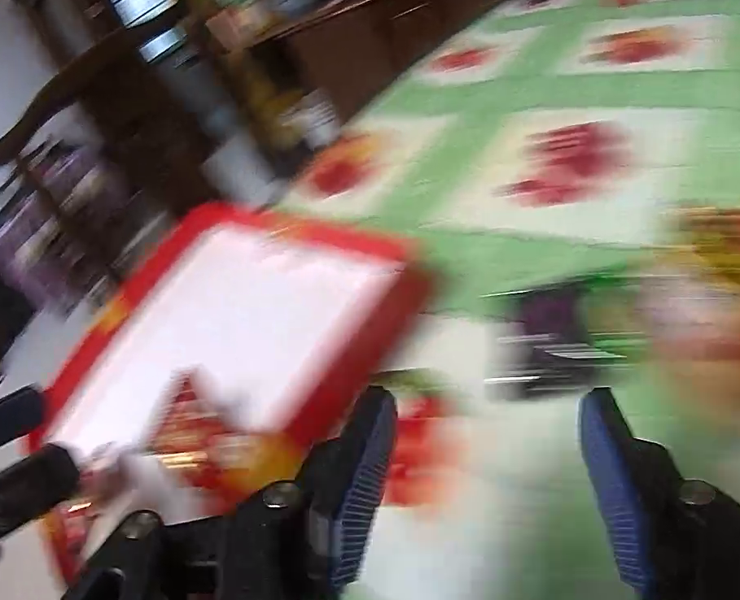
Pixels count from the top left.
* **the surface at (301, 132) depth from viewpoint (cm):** 218
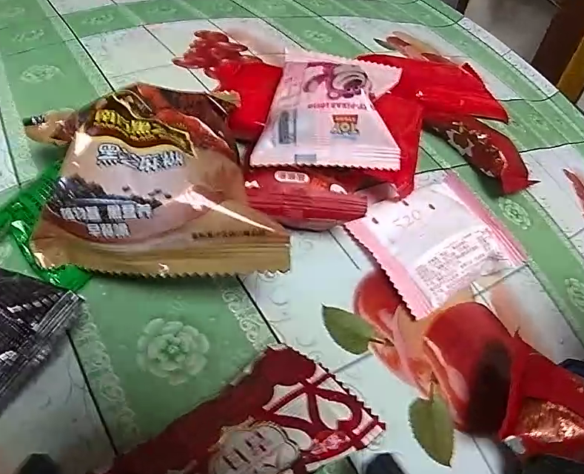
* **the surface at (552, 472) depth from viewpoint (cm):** 11
